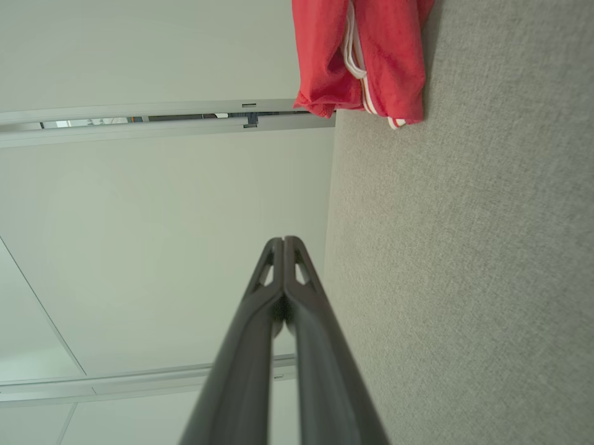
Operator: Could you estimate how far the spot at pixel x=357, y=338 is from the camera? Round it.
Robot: Roughly 40 centimeters.
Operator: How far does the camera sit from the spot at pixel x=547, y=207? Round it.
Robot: Roughly 14 centimeters.
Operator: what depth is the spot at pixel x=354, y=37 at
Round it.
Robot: Roughly 20 centimeters.
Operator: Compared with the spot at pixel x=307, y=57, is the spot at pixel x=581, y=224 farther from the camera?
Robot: Nope.
